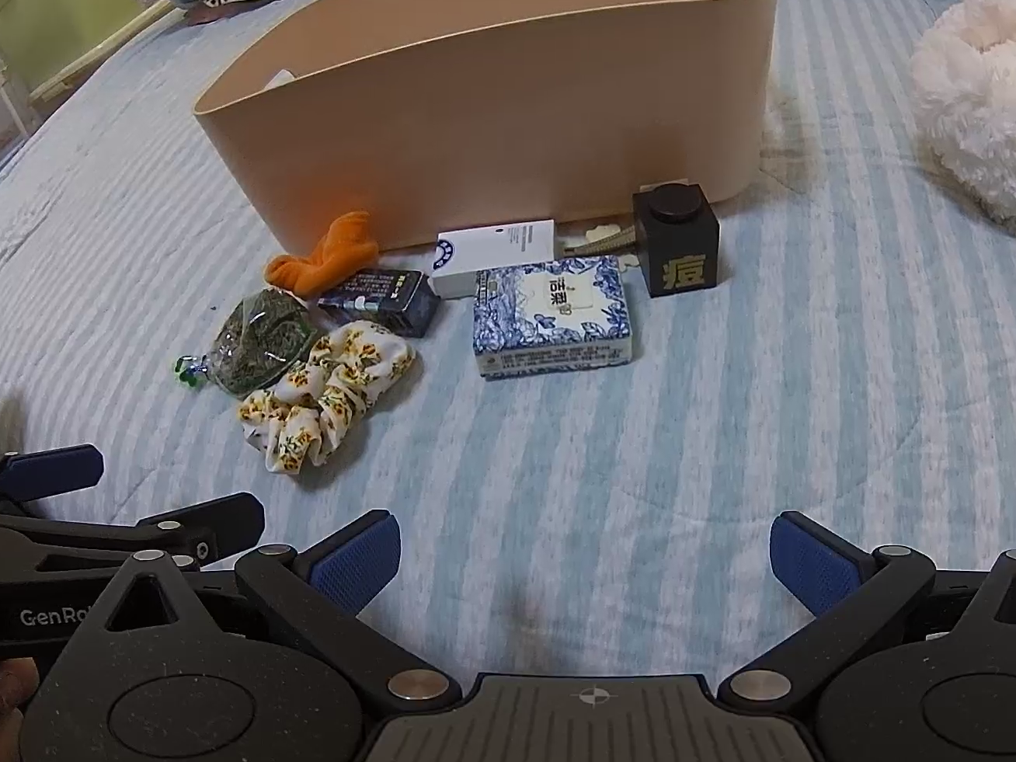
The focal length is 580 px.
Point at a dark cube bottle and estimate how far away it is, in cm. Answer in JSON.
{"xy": [676, 224], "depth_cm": 23.3}
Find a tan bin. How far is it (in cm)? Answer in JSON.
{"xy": [551, 77], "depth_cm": 20.8}
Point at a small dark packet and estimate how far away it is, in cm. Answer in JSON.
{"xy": [391, 297], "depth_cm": 24.1}
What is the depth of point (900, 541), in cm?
18.5
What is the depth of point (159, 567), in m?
0.072
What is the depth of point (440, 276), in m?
0.257
